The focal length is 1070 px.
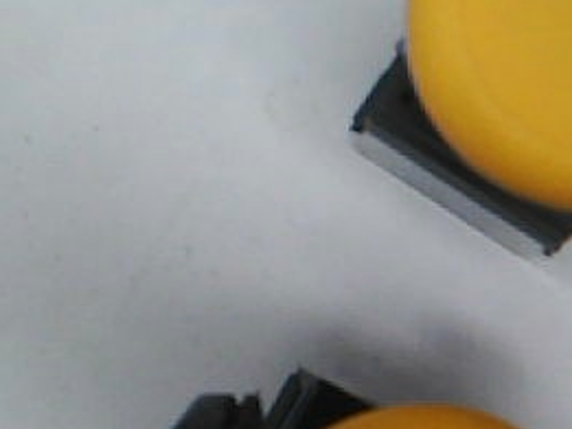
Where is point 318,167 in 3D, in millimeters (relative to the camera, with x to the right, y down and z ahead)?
(5, -8, 180)

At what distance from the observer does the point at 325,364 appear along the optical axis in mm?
177

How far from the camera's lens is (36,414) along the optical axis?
0.582ft

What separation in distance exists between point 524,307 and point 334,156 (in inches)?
1.61

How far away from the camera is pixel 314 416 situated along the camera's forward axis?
15.8 cm

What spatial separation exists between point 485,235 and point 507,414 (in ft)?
0.10

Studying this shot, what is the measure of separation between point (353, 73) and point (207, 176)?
1.18 inches

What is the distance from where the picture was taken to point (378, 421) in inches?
4.21

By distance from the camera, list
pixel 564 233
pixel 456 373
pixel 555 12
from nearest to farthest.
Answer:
1. pixel 555 12
2. pixel 564 233
3. pixel 456 373

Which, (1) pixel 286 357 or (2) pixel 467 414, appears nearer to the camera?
(2) pixel 467 414

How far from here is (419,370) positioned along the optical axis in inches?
6.93

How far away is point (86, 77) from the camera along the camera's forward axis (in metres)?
0.18

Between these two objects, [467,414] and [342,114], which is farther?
[342,114]

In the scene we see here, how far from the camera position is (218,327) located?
0.18 metres

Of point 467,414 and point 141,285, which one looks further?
point 141,285

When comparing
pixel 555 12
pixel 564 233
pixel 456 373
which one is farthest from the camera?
pixel 456 373

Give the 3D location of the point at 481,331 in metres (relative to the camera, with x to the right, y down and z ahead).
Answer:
(0.032, 0.020, 0.176)

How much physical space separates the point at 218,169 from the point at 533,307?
5.7 centimetres

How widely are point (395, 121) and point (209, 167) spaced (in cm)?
4.6

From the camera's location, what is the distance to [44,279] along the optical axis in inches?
7.06

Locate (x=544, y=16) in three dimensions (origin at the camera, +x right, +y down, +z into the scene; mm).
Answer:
(25, -19, 103)

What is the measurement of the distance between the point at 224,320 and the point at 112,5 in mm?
55

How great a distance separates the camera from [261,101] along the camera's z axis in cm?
18.1
